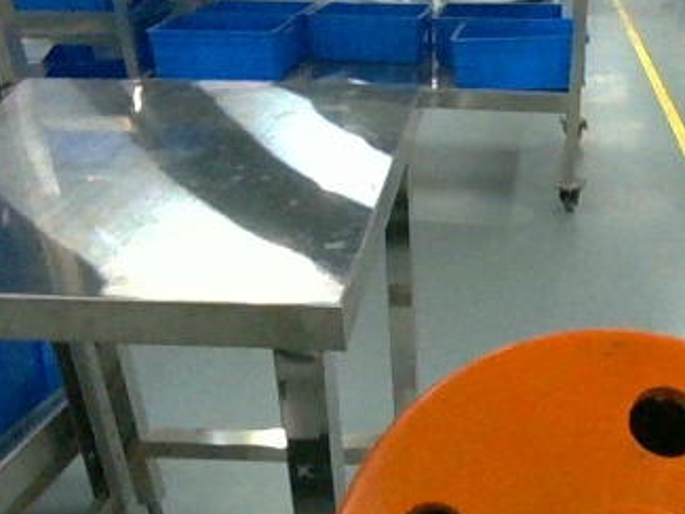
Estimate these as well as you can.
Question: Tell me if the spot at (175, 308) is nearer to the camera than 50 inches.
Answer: Yes

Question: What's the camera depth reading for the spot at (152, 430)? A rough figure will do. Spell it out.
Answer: Fifty-eight inches

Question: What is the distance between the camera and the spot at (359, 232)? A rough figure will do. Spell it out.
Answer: Twenty-eight inches

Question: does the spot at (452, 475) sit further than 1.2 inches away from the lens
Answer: Yes

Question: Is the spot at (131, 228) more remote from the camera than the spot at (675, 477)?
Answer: Yes

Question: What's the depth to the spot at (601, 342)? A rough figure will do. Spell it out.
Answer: Three inches

